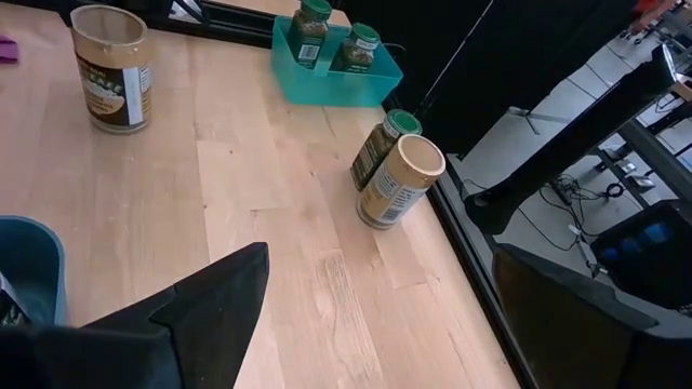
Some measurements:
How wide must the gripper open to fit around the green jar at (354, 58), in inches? around 2.0 inches
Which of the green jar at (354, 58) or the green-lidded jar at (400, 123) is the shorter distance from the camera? the green-lidded jar
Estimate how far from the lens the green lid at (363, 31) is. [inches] around 19.4 inches
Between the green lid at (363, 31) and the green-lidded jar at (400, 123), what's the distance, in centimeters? around 18.1 centimeters
